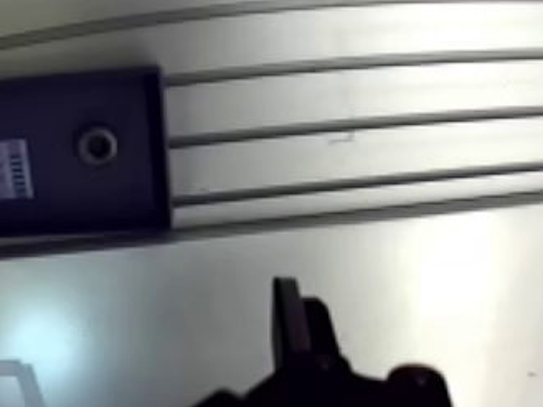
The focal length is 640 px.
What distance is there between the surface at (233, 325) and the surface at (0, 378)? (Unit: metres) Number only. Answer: 0.234
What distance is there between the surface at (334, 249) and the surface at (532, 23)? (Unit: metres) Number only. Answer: 0.257
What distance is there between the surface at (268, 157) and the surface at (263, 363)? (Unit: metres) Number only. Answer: 0.193
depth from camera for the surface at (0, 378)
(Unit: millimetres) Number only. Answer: 554
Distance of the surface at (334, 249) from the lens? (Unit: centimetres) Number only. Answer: 53.3
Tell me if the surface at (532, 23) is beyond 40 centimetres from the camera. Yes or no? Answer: yes
